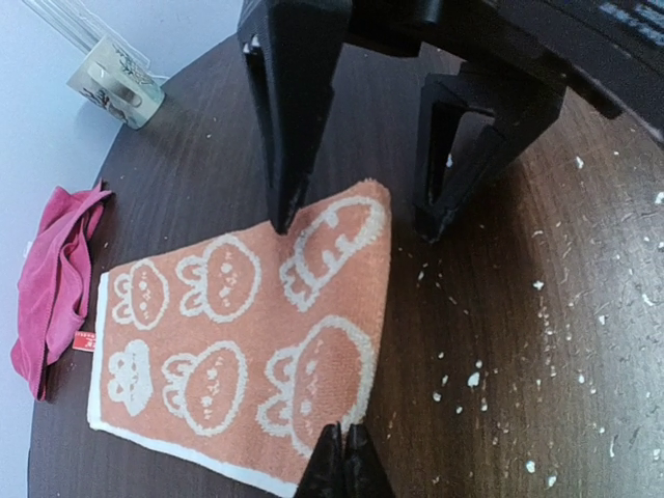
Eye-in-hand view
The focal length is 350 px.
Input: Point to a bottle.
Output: I don't see a bottle.
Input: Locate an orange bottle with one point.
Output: This photo doesn't show any orange bottle.
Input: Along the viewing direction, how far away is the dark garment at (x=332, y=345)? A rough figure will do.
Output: I don't see the dark garment anywhere in the frame.
